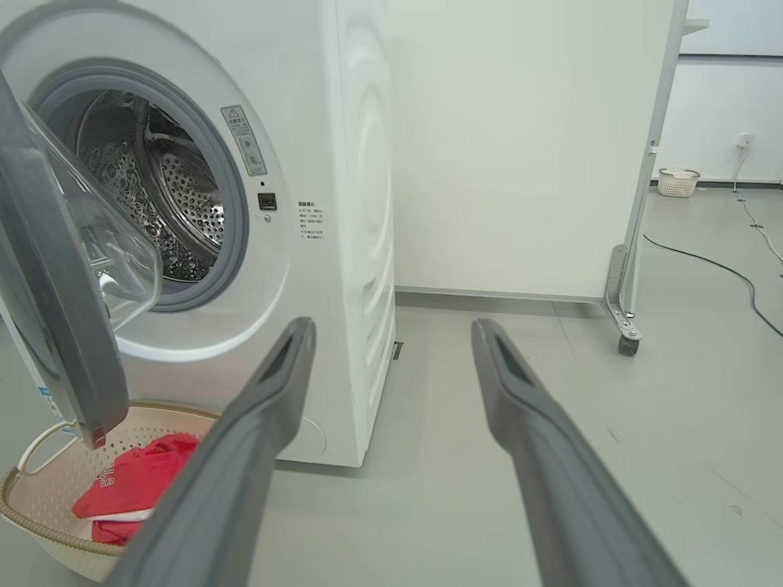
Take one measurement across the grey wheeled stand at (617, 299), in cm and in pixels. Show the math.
True size ≈ 25.7 cm
Endpoints: (611, 255), (627, 356)
Size in pixels = √((627 − 611)² + (356 − 255)²) = 102 px
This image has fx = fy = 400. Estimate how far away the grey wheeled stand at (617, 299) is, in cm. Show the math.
Depth = focal length × true size / size in pixels = 400 × 25.7 / 102 = 100.8 cm
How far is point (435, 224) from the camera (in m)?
1.074
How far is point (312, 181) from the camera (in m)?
0.460
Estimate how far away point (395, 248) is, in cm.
112.8
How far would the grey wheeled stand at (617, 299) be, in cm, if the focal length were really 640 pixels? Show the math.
Depth = focal length × true size / size in pixels = 640 × 25.7 / 102 = 161.3 cm
